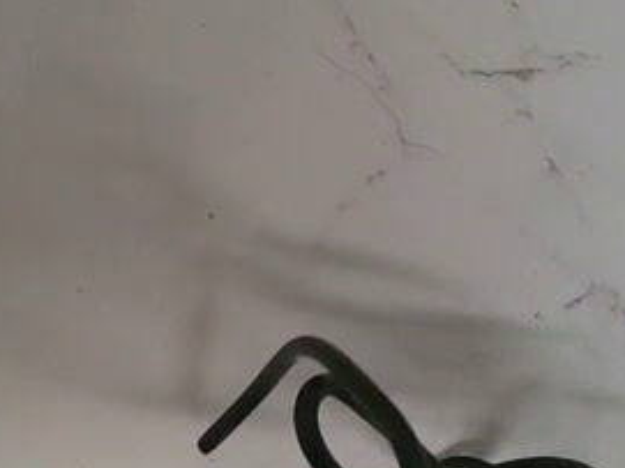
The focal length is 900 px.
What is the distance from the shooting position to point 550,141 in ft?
0.495

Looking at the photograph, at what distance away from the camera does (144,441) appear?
5.19 inches

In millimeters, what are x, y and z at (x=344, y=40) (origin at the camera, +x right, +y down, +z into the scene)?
(5, -29, 139)

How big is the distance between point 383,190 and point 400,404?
3.4 cm

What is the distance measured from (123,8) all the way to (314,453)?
7.2cm

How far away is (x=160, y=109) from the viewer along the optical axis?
0.130 metres

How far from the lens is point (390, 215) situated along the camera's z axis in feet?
0.468

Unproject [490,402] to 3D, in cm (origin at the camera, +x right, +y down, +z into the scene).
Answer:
(2.9, 2.8, 15.0)

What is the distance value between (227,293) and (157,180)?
0.020 m

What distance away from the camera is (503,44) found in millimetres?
147

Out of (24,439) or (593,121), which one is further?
(593,121)

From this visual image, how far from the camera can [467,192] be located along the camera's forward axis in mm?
147

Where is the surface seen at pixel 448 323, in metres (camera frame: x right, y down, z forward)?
(0.022, 0.015, 0.147)

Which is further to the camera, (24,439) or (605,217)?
(605,217)

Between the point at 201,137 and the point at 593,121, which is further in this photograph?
the point at 593,121

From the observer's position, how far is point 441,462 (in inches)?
5.63

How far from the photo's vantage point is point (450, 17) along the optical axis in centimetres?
14.4

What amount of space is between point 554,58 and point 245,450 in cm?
8.0

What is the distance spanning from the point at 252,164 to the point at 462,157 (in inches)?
1.36

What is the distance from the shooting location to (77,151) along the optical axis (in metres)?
0.127

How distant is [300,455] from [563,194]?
0.061 meters
